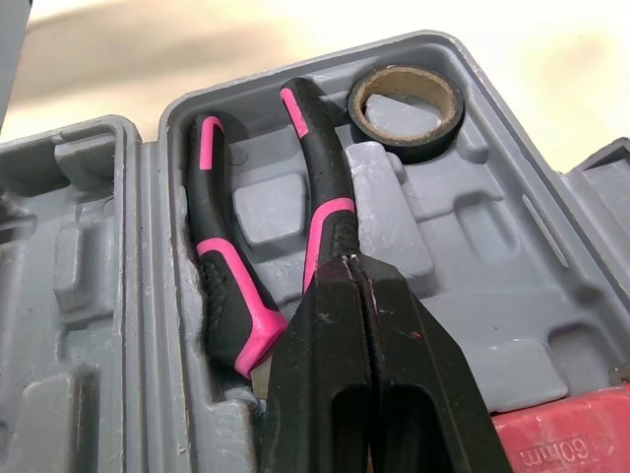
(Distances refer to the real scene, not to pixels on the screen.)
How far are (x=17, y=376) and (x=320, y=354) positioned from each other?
11.2 centimetres

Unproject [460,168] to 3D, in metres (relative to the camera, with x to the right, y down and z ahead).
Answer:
(0.050, -0.024, 0.134)

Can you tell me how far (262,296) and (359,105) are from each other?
0.083 metres

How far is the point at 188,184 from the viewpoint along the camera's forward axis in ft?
0.442

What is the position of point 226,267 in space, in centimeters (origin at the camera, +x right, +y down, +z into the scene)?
(-2.7, 1.0, 11.6)

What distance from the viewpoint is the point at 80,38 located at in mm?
213

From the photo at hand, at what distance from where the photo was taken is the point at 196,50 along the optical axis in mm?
194

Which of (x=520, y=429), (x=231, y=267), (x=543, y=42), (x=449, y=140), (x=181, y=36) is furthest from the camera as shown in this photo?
(x=181, y=36)

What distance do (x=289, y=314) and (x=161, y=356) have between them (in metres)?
0.038

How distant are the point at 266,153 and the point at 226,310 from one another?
6.7 cm

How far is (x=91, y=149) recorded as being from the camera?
0.146 meters

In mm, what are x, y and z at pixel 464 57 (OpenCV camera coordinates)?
(56, -68, 145)

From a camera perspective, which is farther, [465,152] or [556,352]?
[465,152]

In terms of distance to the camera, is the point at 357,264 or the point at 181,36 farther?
the point at 181,36

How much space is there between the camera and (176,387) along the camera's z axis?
10.1 centimetres

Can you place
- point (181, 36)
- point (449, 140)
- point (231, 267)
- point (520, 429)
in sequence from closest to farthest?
point (520, 429)
point (231, 267)
point (449, 140)
point (181, 36)

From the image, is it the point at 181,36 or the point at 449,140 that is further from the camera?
the point at 181,36

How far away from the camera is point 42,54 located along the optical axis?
0.691 ft

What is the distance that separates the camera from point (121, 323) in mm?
107

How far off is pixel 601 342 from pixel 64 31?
0.289m

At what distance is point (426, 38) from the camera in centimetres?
15.1

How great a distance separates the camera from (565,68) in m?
0.158

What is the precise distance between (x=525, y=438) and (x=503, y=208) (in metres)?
0.068
